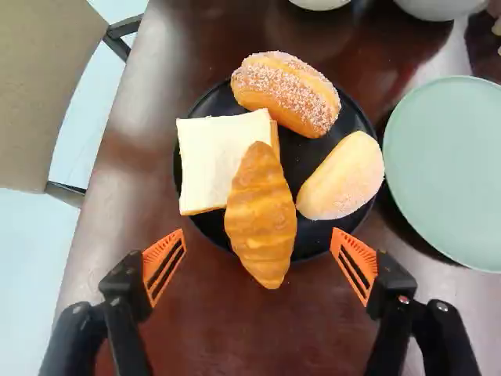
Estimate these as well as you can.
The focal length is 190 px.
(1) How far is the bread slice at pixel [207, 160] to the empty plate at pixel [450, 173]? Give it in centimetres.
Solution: approx. 30.4 cm
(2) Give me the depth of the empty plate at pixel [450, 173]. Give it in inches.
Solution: approx. 9.2 in
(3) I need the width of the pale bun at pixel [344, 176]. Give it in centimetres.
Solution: approx. 6.3 cm
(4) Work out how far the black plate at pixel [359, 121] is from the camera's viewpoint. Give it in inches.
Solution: approx. 9.7 in
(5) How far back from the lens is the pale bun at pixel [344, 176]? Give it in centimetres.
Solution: approx. 18.6 cm
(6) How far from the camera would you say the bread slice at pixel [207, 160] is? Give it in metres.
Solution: approx. 0.209 m
